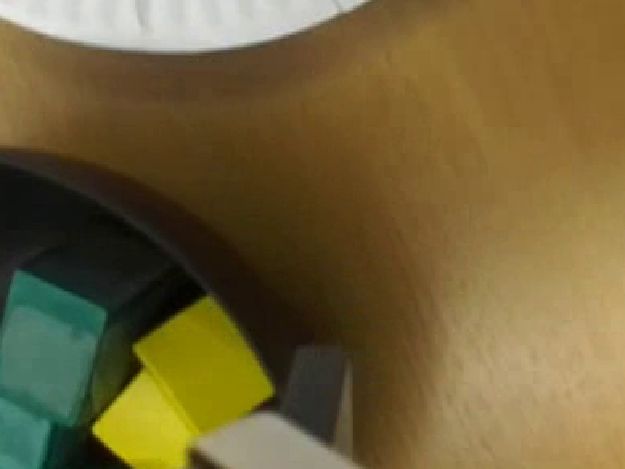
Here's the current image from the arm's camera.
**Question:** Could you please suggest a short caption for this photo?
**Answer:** Colorful blocks in a dark container on a wooden surface

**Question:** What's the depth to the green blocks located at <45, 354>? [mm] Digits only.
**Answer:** 306

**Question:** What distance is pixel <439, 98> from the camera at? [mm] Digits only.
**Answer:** 303

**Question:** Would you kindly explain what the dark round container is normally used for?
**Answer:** It is normally used for holding food or small items.

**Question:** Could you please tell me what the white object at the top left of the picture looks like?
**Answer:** A paper plate with a ridged rim

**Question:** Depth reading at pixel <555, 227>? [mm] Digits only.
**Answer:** 303

